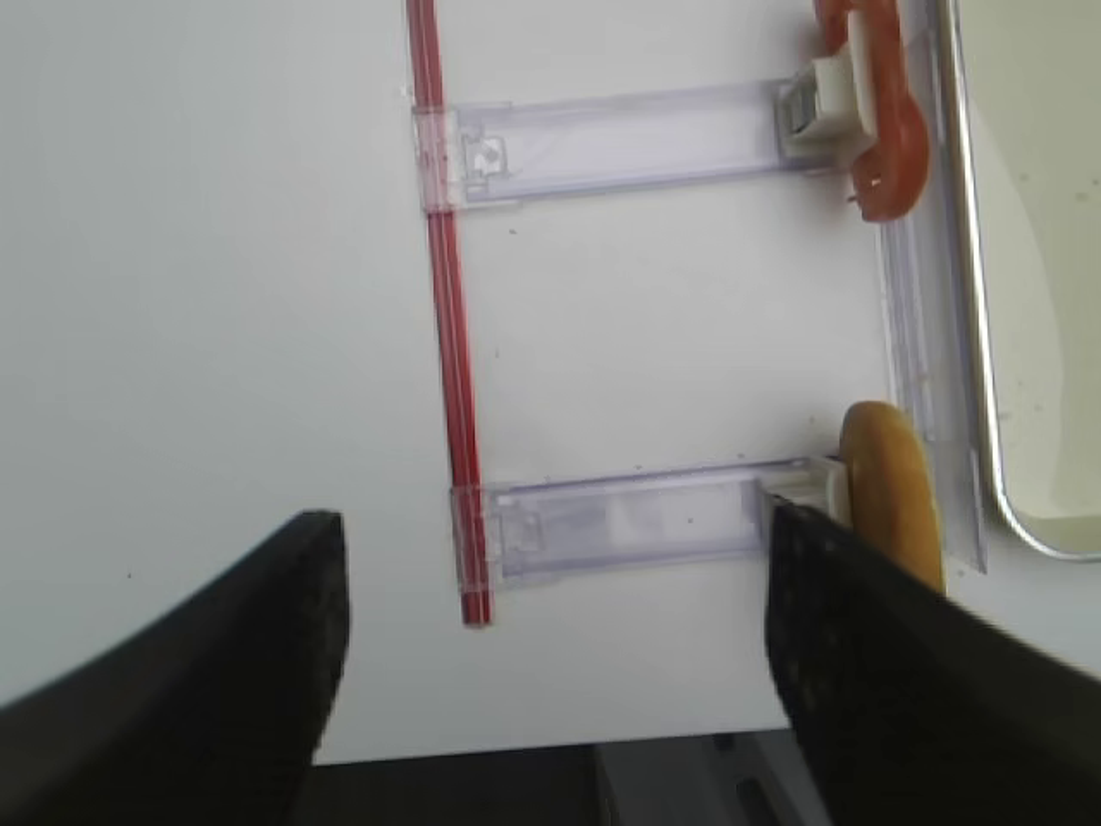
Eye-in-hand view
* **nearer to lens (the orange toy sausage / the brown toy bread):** brown toy bread
